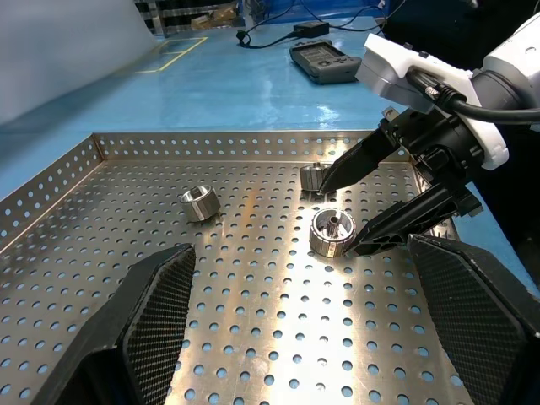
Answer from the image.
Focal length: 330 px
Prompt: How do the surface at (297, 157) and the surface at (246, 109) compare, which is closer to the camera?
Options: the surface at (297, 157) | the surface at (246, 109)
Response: the surface at (297, 157)

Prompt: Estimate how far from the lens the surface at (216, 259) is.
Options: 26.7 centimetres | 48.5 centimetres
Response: 26.7 centimetres

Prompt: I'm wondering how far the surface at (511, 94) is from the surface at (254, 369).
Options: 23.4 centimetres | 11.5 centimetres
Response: 23.4 centimetres

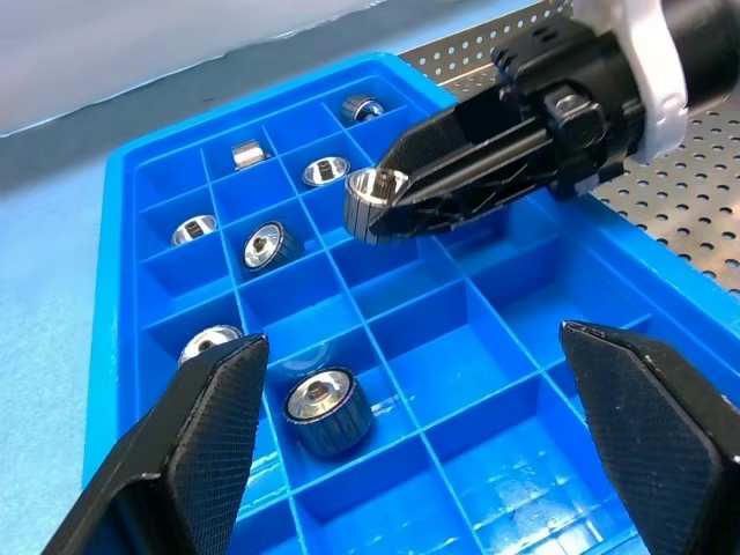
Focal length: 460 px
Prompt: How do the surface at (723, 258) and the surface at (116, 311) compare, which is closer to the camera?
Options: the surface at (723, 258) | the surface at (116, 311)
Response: the surface at (116, 311)

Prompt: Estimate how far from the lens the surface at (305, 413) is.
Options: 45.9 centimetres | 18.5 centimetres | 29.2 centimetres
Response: 18.5 centimetres

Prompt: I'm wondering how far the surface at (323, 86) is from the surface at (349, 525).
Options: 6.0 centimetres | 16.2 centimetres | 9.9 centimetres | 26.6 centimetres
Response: 26.6 centimetres

